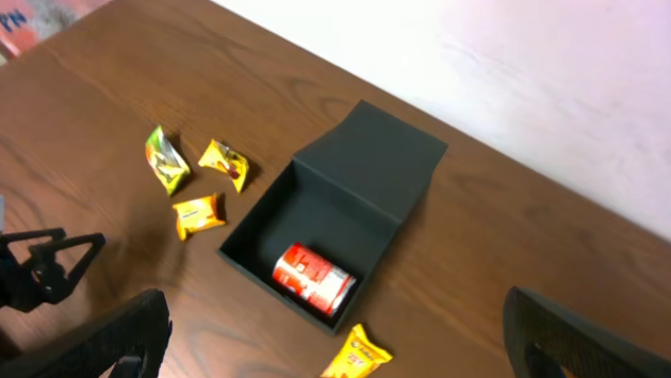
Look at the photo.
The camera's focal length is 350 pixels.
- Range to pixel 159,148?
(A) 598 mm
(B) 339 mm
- (A) 598 mm
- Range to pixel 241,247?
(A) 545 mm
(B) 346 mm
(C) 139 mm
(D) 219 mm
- (A) 545 mm
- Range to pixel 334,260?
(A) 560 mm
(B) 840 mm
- (A) 560 mm
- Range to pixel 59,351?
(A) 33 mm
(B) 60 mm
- (B) 60 mm
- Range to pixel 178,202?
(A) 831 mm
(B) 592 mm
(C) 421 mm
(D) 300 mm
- (B) 592 mm
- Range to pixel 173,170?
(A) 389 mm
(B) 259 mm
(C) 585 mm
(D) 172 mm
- (C) 585 mm
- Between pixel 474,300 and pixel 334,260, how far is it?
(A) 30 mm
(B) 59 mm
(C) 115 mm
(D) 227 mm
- (D) 227 mm
